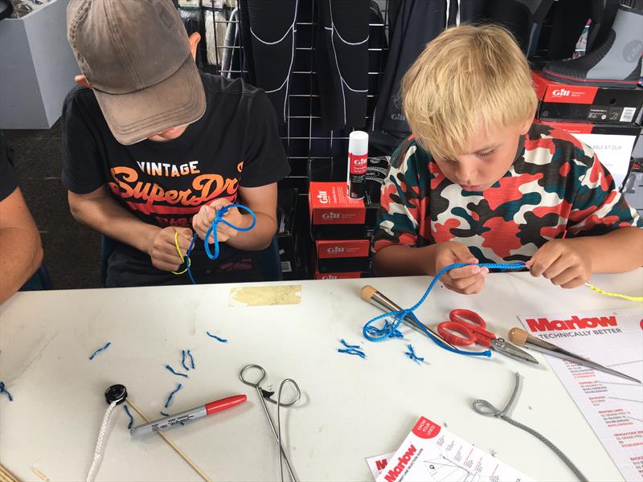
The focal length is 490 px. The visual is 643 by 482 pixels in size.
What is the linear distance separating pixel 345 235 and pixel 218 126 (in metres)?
0.73

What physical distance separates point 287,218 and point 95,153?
38.1 inches

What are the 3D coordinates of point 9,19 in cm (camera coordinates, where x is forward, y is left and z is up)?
(287, 183, 130)

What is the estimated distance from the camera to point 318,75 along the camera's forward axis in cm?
198

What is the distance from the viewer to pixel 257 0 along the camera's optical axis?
1728 millimetres

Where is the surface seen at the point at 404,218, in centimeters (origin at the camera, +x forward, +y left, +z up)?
(118, -20, 6)

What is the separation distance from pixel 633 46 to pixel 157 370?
6.35ft

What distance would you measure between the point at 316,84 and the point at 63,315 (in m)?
1.48

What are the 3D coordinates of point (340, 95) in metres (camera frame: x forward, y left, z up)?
(1.91, -0.07, 0.57)

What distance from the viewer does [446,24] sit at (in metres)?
1.92

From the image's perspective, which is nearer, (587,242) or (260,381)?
(260,381)

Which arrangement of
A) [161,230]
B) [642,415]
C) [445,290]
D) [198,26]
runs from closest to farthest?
1. [642,415]
2. [445,290]
3. [161,230]
4. [198,26]

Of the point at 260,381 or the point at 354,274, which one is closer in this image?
the point at 260,381

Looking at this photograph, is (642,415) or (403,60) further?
(403,60)

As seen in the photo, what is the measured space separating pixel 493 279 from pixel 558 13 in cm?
155

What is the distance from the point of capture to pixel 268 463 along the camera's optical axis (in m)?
0.68

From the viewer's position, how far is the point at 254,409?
0.76 metres

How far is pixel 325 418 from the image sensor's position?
740 millimetres

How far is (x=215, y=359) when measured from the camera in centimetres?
84

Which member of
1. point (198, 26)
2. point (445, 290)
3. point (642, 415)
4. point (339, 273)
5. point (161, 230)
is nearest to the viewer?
point (642, 415)

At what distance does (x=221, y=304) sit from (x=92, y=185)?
540 mm

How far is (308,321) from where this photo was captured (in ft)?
2.97

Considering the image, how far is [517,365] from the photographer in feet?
2.70
